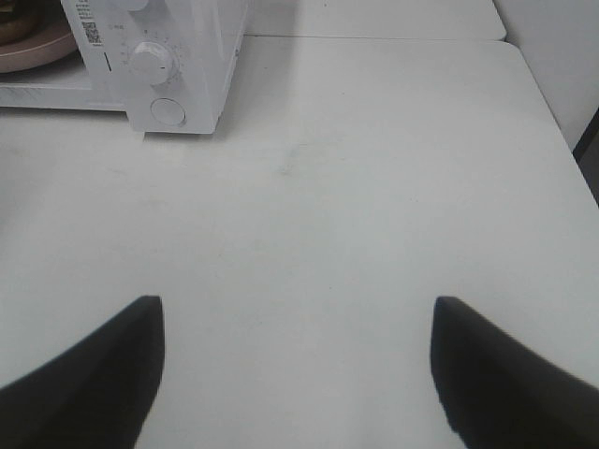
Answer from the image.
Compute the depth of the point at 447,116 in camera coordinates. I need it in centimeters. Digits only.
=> 57.0
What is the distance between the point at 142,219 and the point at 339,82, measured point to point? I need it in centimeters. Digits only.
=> 31.5
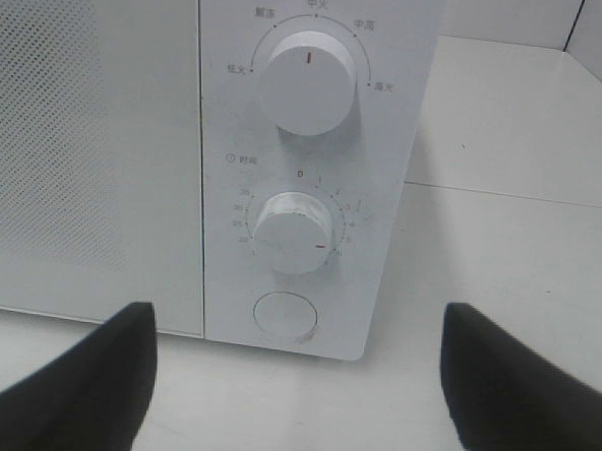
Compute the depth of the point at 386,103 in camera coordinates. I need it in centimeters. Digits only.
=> 20.9
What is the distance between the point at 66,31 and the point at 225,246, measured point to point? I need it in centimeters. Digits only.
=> 12.0
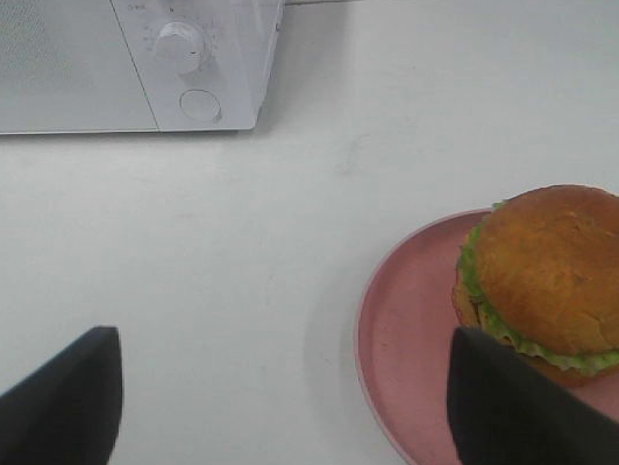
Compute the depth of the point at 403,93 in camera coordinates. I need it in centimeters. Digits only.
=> 56.5
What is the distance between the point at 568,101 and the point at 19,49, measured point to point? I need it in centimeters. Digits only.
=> 48.2
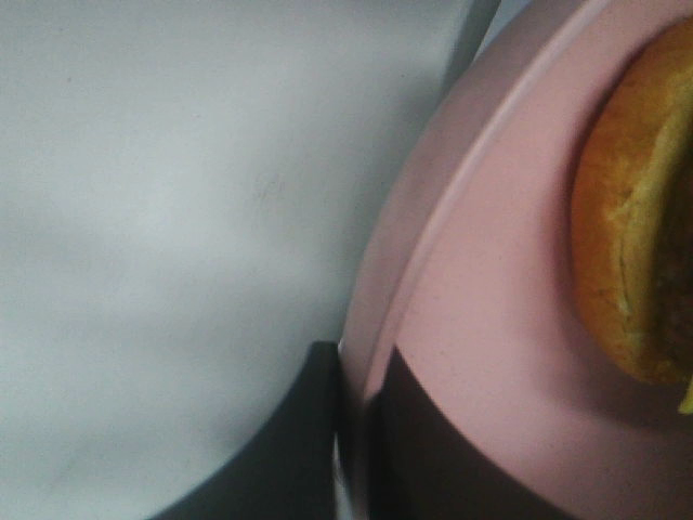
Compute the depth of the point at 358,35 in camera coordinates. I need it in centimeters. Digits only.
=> 22.9
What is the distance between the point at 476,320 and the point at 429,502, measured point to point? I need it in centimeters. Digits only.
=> 7.6
